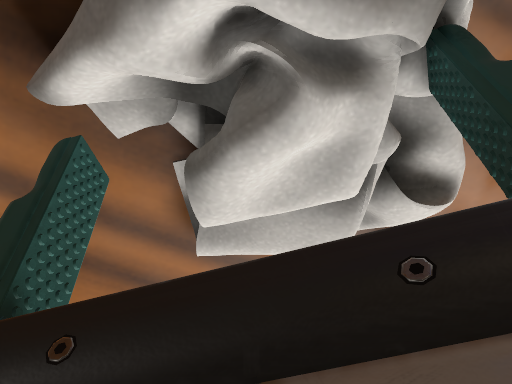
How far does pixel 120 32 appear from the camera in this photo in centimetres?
11.8

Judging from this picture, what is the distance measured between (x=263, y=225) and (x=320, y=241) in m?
0.02

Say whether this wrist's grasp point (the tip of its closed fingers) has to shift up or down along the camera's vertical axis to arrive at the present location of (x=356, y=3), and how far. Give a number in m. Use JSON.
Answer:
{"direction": "up", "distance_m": 0.019}

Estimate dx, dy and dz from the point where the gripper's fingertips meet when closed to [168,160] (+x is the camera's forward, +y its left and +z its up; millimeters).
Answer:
(44, 35, -13)

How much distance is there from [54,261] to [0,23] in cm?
8.9

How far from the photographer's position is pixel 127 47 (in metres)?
0.12

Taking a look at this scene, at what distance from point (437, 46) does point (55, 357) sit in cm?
11.8

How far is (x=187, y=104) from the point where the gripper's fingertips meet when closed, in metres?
0.03

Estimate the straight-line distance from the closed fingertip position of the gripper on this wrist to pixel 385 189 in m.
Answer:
0.06

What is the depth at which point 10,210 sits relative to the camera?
127 mm

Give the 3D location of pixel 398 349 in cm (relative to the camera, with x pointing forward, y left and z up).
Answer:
(5.2, -1.6, -1.8)

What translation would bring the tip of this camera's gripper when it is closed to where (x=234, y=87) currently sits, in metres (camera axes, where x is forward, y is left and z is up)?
(0.001, 0.006, 0.008)

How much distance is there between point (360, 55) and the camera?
0.433 feet

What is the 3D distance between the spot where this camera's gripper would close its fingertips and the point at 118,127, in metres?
0.06

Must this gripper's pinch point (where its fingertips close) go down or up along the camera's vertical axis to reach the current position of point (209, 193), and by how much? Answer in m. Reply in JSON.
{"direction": "down", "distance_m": 0.026}

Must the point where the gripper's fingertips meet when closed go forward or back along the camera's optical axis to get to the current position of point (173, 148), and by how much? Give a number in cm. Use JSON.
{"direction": "forward", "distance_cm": 4.0}

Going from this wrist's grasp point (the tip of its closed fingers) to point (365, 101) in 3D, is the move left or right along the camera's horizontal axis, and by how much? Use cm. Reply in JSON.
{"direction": "right", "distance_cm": 3.2}

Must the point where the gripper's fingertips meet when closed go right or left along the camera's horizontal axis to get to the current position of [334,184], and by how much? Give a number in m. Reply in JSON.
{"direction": "right", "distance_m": 0.026}

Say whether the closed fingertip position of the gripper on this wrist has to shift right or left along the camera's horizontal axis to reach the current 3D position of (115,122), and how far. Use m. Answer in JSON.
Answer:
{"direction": "left", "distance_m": 0.052}

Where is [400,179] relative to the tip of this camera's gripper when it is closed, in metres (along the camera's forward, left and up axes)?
(0.038, -0.060, -0.021)
